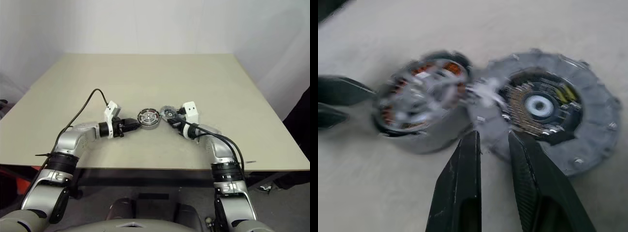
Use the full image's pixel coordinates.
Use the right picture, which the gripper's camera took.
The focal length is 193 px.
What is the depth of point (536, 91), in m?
0.123
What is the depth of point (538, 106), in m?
0.118
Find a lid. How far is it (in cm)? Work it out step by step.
Pixel: (546, 108)
Endpoints: (473, 94), (619, 127)
Span in pixels = sqrt((619 - 473)**2 + (127 - 94)**2) = 150 px
Physical span ~ 8.2 cm
Distance from the camera = focal length * physical span / span in pixels = 193 * 8.2 / 150 = 10.6 cm
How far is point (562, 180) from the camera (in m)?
0.063
